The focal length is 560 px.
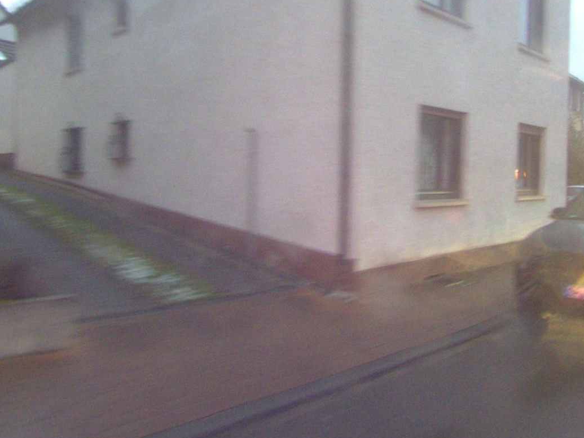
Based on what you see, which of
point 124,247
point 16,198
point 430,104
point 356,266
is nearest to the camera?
point 356,266

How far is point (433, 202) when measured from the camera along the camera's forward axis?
27.2ft

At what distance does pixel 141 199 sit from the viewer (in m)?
10.9

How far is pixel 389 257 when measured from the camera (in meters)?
7.57

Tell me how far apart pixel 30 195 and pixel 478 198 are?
8.51 meters

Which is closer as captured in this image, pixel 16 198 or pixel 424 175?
pixel 424 175

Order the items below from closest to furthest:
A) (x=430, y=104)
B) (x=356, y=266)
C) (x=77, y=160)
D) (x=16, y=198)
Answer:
(x=356, y=266) < (x=430, y=104) < (x=16, y=198) < (x=77, y=160)

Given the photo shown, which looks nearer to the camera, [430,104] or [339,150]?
[339,150]

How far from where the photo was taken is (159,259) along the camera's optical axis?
746 cm

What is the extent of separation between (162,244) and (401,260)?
11.3ft

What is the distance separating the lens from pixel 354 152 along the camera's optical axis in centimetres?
704

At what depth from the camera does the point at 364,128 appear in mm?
7031

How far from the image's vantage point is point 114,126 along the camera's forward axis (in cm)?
1163

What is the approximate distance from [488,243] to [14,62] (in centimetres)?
1402

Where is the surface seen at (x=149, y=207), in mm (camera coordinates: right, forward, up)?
(-2796, 10734, 197)

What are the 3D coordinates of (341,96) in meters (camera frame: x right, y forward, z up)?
(0.61, 7.14, 1.50)

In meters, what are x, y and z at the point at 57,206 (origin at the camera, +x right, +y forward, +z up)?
(-4.38, 10.08, 0.21)

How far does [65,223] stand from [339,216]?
451 centimetres

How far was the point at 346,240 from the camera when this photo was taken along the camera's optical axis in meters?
7.13

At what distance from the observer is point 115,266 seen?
22.7 ft

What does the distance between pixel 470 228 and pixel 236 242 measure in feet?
12.5

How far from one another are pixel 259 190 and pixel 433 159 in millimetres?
2814
